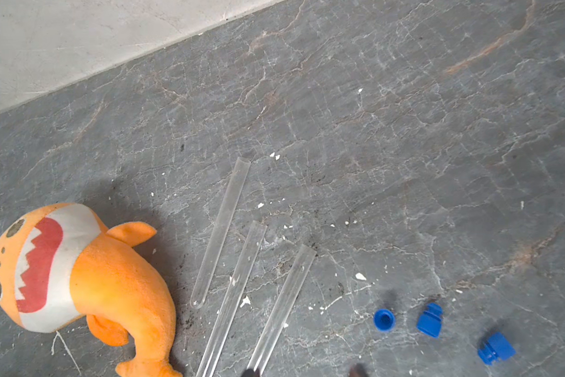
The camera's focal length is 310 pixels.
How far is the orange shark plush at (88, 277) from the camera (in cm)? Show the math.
True size ≈ 18.5 cm
Opposite edges: (2, 233), (175, 321)
Apparent size = √((175 − 2)² + (321 − 233)²) = 194 px
Depth = focal length × true size / apparent size = 310 × 18.5 / 194 = 29.6 cm
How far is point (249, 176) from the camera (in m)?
0.329
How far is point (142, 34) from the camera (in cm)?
45.7
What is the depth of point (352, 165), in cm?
29.1
